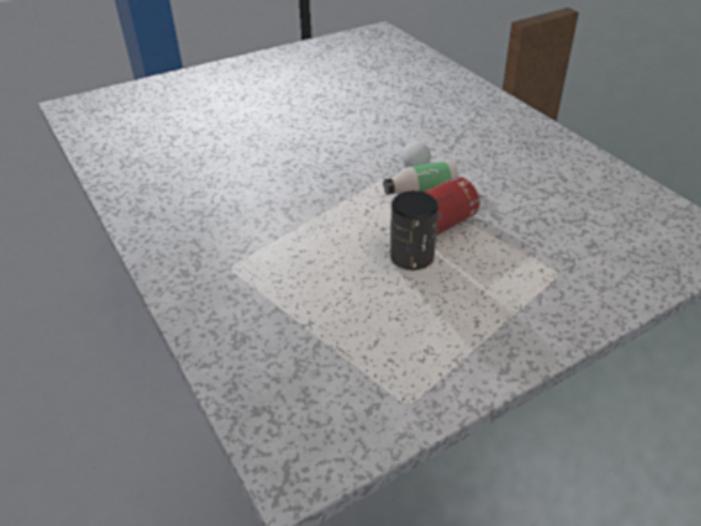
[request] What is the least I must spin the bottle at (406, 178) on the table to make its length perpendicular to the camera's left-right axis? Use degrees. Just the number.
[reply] 74
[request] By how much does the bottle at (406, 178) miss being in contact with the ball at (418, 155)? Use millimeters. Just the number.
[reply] 24
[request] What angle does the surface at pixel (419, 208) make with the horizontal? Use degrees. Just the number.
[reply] 1
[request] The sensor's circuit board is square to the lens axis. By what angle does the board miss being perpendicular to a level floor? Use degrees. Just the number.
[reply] 41
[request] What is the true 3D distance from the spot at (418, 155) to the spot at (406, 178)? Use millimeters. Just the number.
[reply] 87
